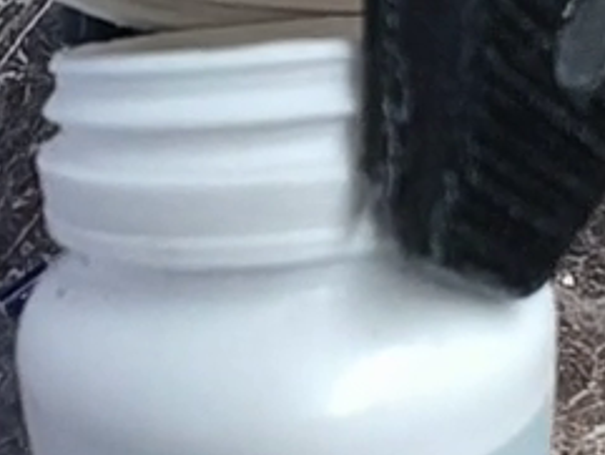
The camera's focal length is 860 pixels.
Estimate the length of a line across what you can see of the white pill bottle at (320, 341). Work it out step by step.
Actual span ≈ 4.2 cm
Edges: (18, 341), (553, 341)
Span in pixels = 553 - 18 = 535 px
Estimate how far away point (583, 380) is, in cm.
30.8
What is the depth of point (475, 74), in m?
0.05
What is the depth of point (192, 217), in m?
0.06
